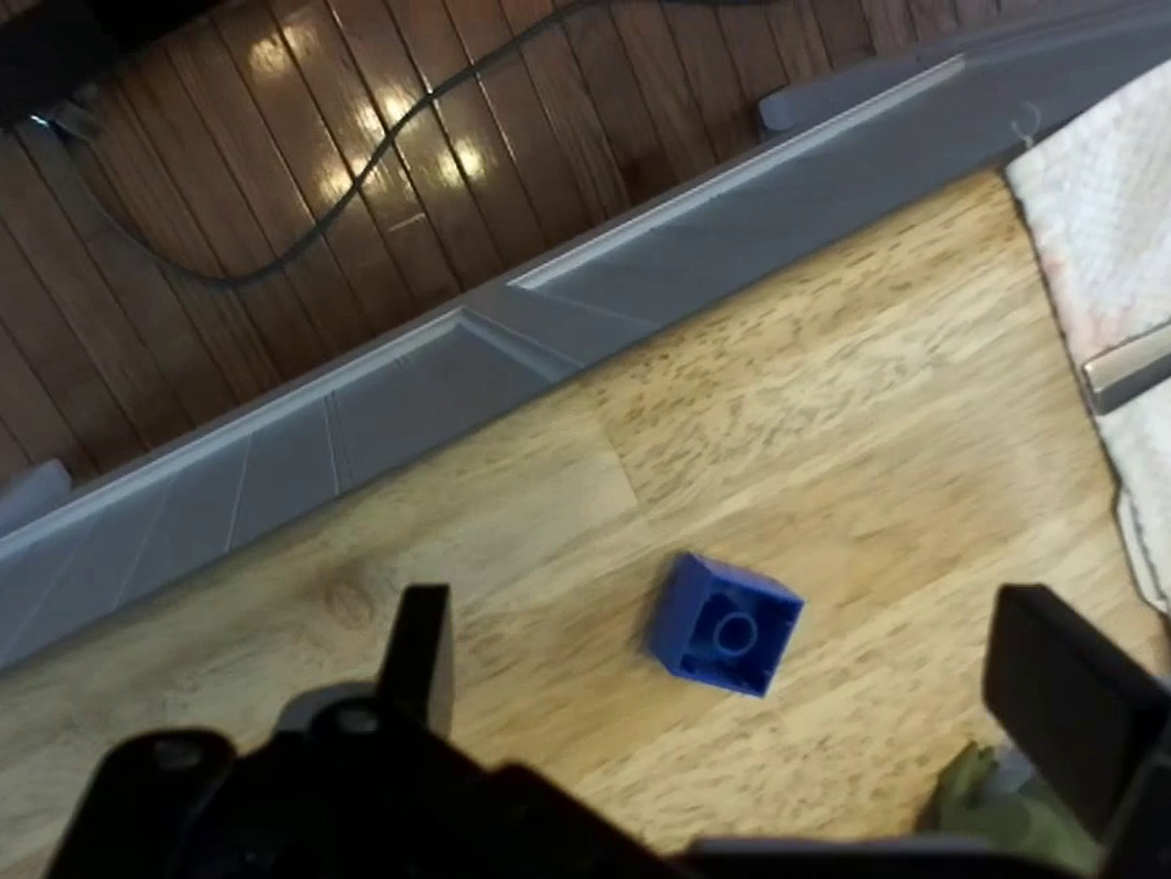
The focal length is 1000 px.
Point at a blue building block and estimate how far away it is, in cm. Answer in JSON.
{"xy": [726, 608], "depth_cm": 28.4}
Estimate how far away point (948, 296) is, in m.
0.293
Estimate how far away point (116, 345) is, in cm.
113.0
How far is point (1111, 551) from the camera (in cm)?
33.0
